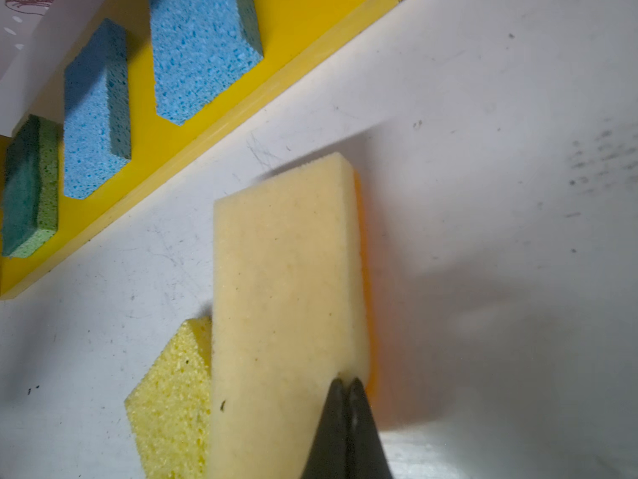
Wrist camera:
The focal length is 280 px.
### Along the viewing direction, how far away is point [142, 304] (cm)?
22.4cm

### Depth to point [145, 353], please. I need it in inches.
8.5in

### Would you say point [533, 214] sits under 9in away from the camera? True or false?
true

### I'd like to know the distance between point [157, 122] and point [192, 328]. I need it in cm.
13.8cm

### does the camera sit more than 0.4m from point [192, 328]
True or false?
false

